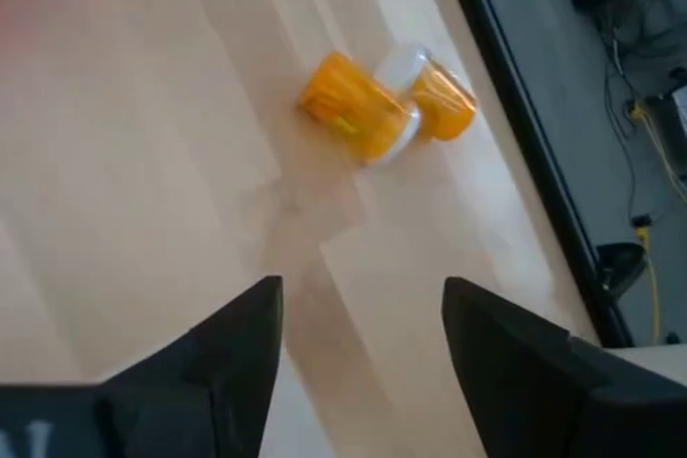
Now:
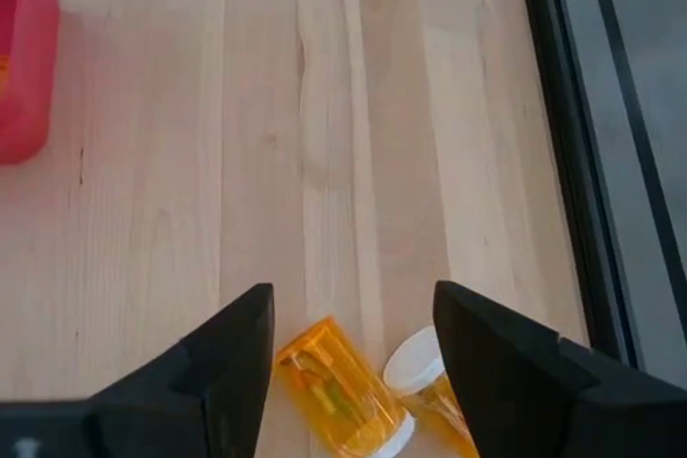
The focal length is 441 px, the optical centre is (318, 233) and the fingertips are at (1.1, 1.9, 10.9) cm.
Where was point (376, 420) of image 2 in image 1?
[390, 121]
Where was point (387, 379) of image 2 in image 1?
[386, 85]
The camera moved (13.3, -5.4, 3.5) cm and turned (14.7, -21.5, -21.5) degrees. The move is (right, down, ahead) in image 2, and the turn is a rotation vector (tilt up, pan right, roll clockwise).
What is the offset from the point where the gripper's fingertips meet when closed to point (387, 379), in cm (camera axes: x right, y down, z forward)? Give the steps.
Match in image 1: (386, 85)
Lens distortion: small
Corrected for the turn = (386, 85) rotated by (-14.7, 21.5, 21.5) degrees = (601, 260)
Parallax in x = 601 - 387 = 214 px
Pixels from centre = 601 - 318 = 283 px
Depth = (focal length * move right - pixels from centre * move ahead) / parallax = (441 * 13.3 - 283 * 3.5) / 214 = (5865.3 - 990.5) / 214 = 4874.8 / 214 = 22.8 cm
Right of the camera = (x - centre x) * depth / focal length = (387 - 318) * 22.8 / 441 = 3.6 cm
Down from the camera = (y - centre y) * depth / focal length = (379 - 233) * 22.8 / 441 = 7.5 cm
Offset = (right, down, depth) - fingertips = (3.6, 7.5, 22.8) - (1.1, 1.9, 10.9) = (2.5, 5.6, 11.9) cm
Between the fingers? no
